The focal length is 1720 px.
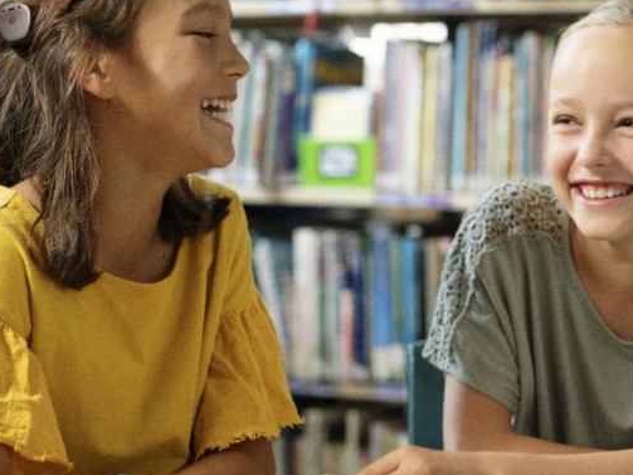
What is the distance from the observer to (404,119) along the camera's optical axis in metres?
3.67

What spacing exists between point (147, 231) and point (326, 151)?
209 centimetres

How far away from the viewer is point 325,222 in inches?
157

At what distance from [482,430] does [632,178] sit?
0.30 metres

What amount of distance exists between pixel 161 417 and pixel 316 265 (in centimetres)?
213

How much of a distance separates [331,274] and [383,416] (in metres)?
0.35

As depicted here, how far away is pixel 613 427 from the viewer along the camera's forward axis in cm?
179

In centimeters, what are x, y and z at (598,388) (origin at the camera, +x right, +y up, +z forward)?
(29, -16, 179)

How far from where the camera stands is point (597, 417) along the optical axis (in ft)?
5.91

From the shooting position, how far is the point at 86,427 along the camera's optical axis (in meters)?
1.59

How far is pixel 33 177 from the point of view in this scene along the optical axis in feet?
5.33

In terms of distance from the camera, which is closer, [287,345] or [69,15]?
[69,15]

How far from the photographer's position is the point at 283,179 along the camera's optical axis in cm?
383

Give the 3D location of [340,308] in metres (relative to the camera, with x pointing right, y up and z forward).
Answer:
(0.05, -0.15, 3.76)

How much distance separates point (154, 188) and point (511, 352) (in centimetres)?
42

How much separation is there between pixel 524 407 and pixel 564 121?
305 mm

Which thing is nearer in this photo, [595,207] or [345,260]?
[595,207]

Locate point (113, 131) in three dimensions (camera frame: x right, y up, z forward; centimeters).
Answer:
(-19, 10, 167)

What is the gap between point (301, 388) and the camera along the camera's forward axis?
380 centimetres

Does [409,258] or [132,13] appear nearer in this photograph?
[132,13]

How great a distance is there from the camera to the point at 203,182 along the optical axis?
183 centimetres
